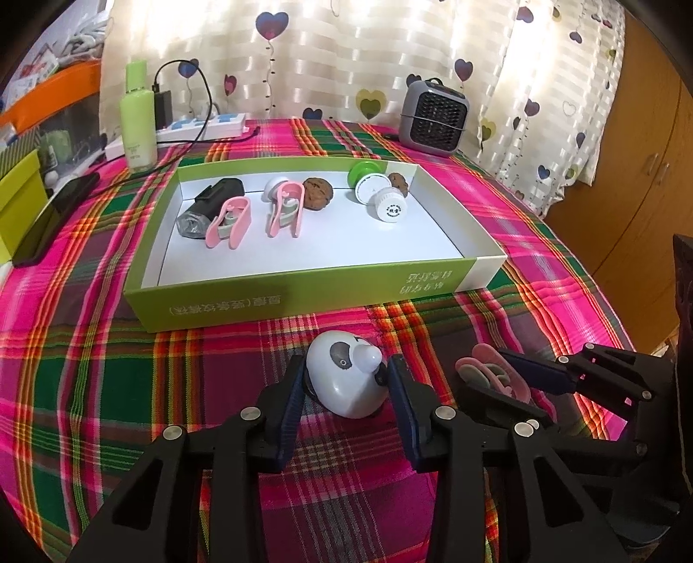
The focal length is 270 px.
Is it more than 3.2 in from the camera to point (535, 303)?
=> Yep
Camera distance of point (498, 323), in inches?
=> That's 6.7 in.
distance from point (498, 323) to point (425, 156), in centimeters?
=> Roughly 34.1 cm.
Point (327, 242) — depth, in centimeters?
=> Around 19.5 cm.
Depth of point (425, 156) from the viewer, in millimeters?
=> Approximately 396 mm.
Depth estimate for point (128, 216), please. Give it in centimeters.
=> The camera is 18.1 cm from point (128, 216).
